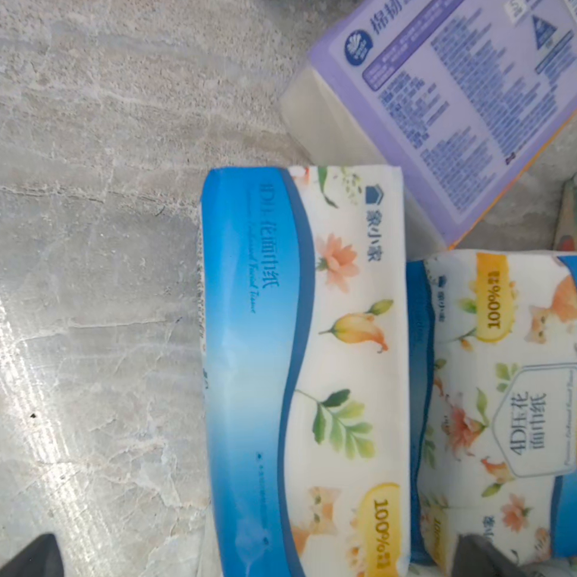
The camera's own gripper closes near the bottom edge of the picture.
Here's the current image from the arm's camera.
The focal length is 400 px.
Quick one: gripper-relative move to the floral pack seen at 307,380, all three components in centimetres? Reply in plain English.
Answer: 1.2 centimeters right, 1.5 centimeters up and 4.8 centimeters forward to reach the floral pack seen at 307,380.
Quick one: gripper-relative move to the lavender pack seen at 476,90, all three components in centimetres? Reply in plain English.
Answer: 9.0 centimeters right, 9.7 centimeters up and 13.8 centimeters forward to reach the lavender pack seen at 476,90.
